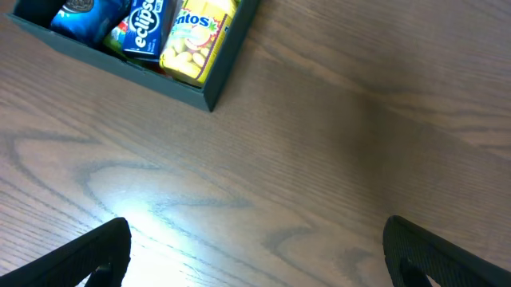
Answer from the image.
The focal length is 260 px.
(1) left or right of the gripper, the blue packet at (84, 21)?
Solution: left
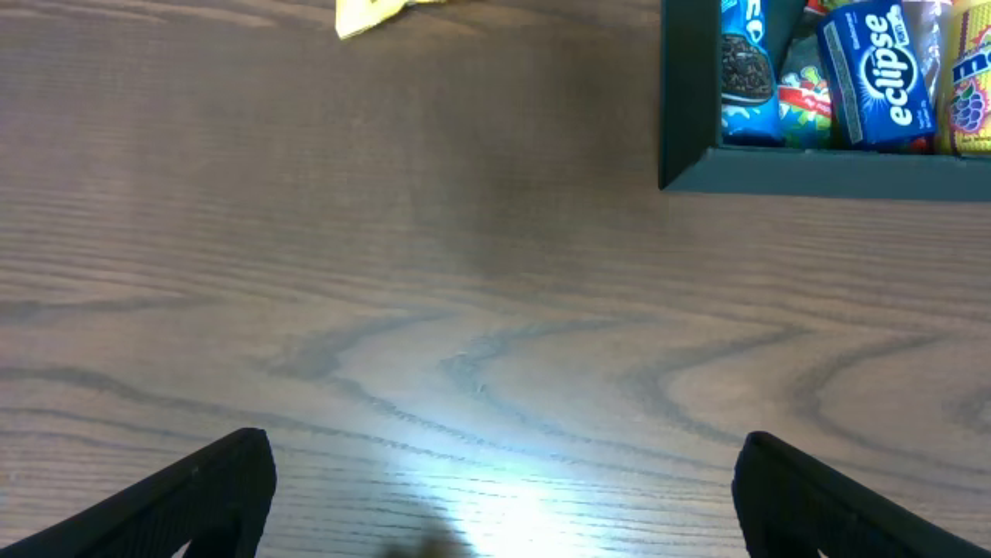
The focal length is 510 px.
(2) left or right of the gripper, the blue packet at (883, 107)?
Solution: right
